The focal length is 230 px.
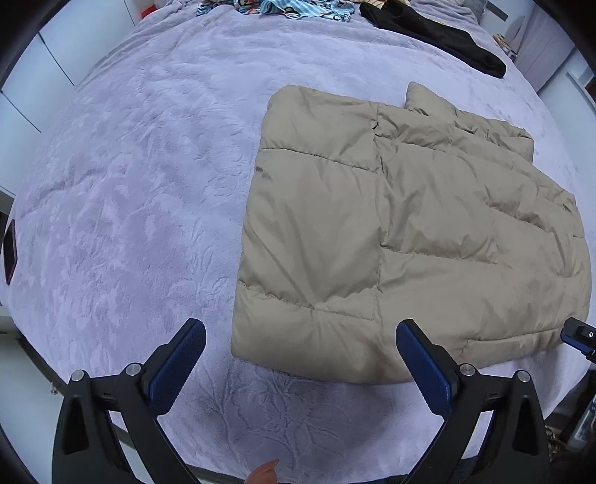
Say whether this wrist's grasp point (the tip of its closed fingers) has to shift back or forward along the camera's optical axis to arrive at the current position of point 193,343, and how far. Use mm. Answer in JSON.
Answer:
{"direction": "back", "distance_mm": 38}

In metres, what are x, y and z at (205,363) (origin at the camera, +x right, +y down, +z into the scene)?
(-0.083, 0.095, 0.173)

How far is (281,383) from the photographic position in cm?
17.1

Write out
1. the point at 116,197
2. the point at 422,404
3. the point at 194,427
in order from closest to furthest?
the point at 194,427
the point at 422,404
the point at 116,197

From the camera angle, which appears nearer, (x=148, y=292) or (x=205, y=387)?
(x=205, y=387)

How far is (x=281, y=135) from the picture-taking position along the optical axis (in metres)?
0.182

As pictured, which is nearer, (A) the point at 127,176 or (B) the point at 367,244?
(B) the point at 367,244

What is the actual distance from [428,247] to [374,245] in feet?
0.168

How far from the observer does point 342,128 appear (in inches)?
7.64

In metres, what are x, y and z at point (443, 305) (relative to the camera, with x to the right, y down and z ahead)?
(0.125, 0.045, 0.167)

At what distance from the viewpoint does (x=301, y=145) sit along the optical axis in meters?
0.179

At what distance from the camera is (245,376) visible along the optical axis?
17.2 centimetres

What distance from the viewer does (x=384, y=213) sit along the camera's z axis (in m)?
0.178

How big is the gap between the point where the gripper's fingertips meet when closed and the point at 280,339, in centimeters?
4.7

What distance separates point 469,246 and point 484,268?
32 mm

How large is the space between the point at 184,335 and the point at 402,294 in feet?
0.521

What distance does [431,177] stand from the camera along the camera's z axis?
0.179 meters

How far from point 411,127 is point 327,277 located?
0.608 ft

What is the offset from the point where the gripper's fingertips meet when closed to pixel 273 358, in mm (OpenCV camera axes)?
(-20, 44, 31)

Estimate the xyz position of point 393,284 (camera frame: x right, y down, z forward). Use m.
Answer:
(0.076, 0.025, 0.176)

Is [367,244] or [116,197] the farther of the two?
[116,197]

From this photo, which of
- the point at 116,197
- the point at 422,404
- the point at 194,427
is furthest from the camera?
the point at 116,197

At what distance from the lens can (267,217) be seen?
17.0cm

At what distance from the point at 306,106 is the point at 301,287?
17.9 centimetres

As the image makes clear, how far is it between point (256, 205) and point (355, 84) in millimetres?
280

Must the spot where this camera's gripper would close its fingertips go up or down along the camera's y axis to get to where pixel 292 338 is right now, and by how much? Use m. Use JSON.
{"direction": "down", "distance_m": 0.029}

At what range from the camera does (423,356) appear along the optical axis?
75 mm
